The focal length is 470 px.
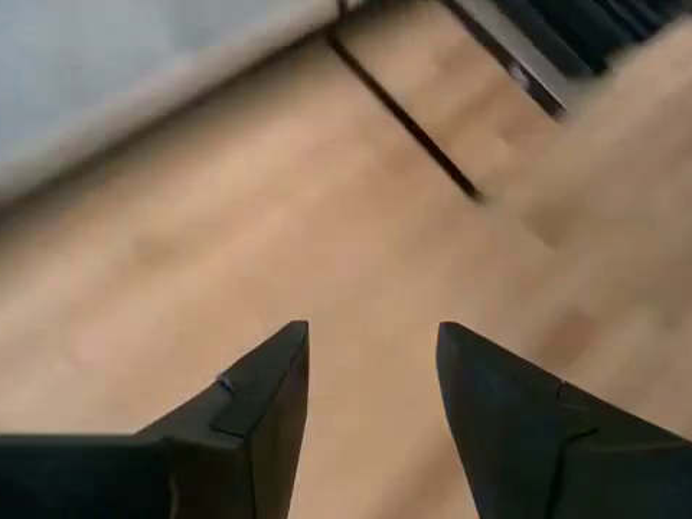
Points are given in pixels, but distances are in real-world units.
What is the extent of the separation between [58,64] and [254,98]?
17.0 cm

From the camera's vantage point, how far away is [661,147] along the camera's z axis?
469 mm

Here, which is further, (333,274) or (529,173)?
(529,173)

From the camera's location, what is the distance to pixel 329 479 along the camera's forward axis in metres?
0.33

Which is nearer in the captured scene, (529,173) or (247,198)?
(247,198)

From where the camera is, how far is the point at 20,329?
1.089ft

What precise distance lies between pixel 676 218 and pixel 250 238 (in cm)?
39.8

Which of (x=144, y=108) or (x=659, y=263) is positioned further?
(x=659, y=263)

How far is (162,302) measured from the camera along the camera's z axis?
35.2 cm

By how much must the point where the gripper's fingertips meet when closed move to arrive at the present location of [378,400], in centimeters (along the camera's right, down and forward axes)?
(1.6, 8.6, 24.3)

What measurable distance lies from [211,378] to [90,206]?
16.8 centimetres

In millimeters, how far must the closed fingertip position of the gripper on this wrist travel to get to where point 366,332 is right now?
260

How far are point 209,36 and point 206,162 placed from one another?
0.13m

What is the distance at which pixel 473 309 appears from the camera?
38.5 centimetres

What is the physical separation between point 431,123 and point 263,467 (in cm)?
41.5

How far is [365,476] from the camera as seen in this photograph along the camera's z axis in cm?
33.5

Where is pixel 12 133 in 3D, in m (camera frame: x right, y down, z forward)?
(-0.272, -0.103, 0.373)

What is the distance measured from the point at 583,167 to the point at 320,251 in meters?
0.27

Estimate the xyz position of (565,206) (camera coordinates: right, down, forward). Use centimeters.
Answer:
(20.1, -4.8, 43.0)

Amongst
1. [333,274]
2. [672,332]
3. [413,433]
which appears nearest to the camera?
[413,433]

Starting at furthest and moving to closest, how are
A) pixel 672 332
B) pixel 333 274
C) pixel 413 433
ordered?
1. pixel 672 332
2. pixel 333 274
3. pixel 413 433

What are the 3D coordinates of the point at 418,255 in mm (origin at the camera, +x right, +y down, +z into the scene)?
(61, -3, 393)

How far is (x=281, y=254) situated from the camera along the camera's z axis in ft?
1.23

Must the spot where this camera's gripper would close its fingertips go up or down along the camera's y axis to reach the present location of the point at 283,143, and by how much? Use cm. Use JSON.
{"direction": "up", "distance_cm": 12.1}

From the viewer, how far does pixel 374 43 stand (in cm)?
45.5

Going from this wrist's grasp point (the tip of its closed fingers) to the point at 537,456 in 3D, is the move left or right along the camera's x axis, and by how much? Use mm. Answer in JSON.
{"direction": "right", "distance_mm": 18}

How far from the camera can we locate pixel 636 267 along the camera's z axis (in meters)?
0.42
